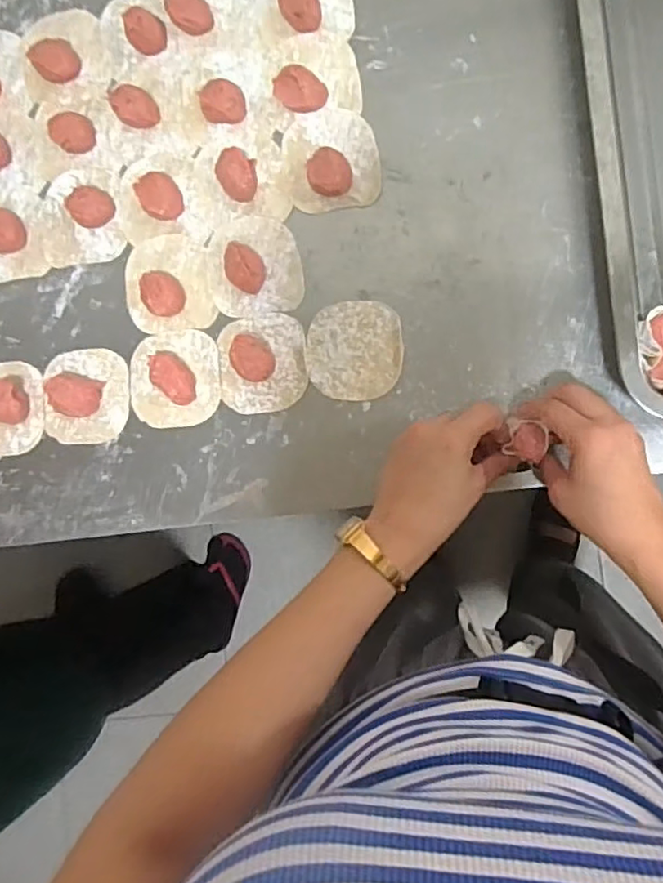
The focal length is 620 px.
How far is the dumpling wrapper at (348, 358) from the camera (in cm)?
49.1
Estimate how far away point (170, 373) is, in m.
0.493
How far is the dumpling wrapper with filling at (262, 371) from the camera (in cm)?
49.0
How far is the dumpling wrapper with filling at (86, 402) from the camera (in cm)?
51.5
